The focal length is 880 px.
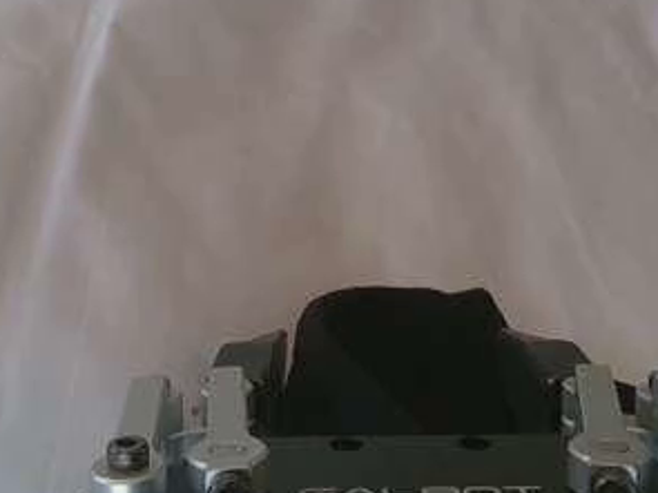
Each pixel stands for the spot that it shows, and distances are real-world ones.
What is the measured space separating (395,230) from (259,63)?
0.095 m

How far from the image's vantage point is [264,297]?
261mm

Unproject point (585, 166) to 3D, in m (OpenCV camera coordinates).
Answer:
(0.126, -0.040, 0.427)

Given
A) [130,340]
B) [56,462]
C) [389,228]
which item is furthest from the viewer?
[389,228]

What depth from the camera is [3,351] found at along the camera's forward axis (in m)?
0.204

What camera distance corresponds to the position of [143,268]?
24.1 centimetres

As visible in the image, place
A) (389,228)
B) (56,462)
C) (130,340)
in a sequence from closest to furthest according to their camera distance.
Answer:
(56,462)
(130,340)
(389,228)

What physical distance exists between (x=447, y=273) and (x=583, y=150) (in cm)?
16.0

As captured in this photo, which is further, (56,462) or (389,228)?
(389,228)

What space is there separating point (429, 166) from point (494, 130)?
65 millimetres

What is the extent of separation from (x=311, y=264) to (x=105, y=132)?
7.7 cm

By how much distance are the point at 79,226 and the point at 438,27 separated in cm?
28.8

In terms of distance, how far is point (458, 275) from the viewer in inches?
12.55

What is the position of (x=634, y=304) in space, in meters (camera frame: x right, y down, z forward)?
(0.124, 0.023, 0.357)

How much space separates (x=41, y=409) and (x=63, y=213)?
6.3 cm

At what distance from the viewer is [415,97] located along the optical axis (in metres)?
0.402

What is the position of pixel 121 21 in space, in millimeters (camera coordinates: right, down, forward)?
(-78, -85, 327)

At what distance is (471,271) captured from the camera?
0.325m

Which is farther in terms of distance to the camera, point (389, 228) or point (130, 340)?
point (389, 228)

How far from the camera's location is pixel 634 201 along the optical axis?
421 millimetres

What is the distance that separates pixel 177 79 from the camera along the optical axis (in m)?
0.319

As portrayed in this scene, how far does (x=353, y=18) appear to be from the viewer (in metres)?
0.431
